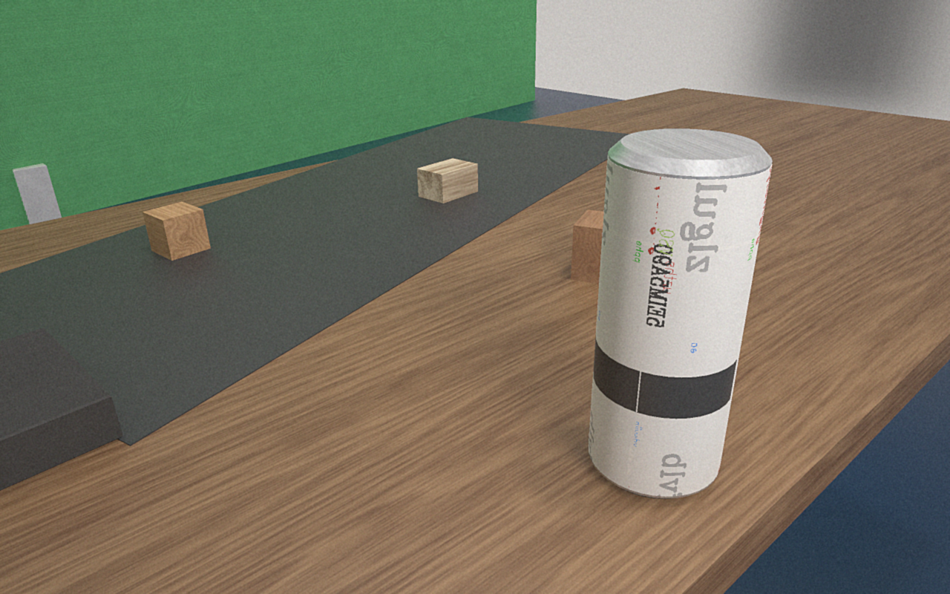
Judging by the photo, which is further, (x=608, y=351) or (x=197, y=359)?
(x=197, y=359)

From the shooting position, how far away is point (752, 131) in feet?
2.762

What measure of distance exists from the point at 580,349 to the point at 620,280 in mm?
141

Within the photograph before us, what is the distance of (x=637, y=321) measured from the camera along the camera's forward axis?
23.5 centimetres

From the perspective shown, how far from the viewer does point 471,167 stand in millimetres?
620

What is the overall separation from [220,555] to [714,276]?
198 millimetres

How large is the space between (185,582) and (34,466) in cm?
10.0

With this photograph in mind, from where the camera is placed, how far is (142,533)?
256mm

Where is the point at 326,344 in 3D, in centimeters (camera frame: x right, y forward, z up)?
(-8.3, 38.3, -2.6)

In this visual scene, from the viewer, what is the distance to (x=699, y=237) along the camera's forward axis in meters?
0.216

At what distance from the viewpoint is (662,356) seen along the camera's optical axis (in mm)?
236

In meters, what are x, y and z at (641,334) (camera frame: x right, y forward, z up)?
(0.058, 0.236, -0.013)

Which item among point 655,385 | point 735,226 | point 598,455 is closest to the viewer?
point 735,226

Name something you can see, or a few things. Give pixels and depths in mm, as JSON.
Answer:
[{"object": "block", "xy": [447, 180], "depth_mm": 602}]

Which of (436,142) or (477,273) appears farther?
(436,142)

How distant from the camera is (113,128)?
323.6 cm

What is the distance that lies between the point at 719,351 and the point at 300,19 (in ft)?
13.370

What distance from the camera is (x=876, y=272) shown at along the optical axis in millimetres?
457
